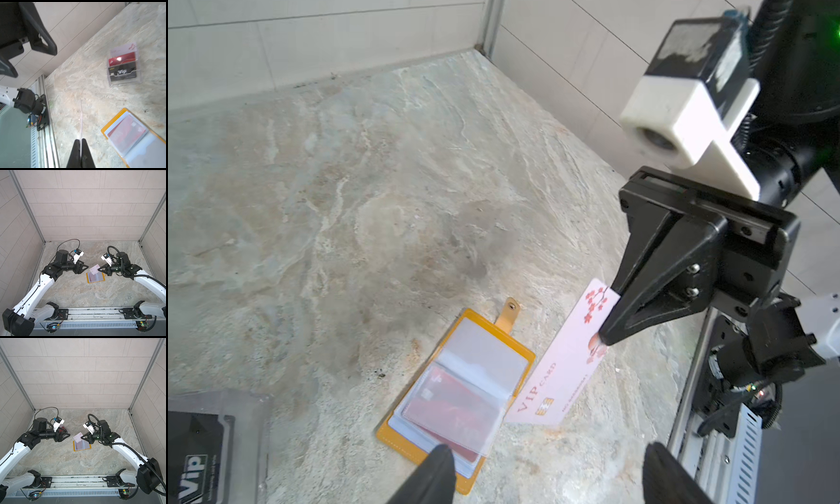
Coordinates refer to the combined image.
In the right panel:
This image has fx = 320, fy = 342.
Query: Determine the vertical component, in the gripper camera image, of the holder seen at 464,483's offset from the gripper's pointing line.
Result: Down by 22.4 cm.
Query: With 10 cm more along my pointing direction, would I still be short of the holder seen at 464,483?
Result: Yes.
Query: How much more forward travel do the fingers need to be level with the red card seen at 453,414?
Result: 17.9 cm.
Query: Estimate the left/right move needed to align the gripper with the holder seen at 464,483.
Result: Left by 7.9 cm.
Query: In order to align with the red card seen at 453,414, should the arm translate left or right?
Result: Left.
